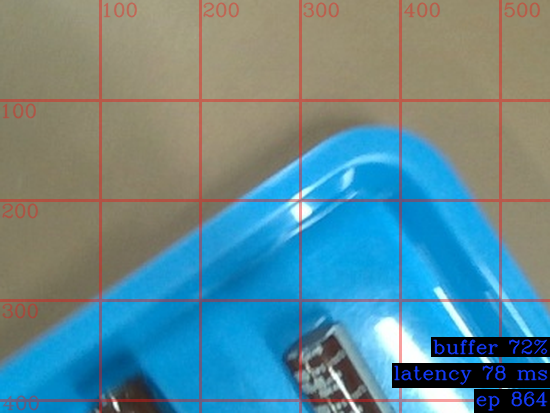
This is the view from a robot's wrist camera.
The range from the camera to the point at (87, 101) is 10.3in.
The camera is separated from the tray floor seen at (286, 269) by 10.3in.
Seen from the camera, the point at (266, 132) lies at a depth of 10.4in.
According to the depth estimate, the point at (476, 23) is 10.7in from the camera.
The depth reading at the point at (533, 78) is 10.7in.
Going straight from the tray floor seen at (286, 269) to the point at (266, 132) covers 2.4in.
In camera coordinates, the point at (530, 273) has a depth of 10.6in.
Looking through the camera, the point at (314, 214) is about 10.2in away.
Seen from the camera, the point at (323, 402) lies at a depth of 9.1in.
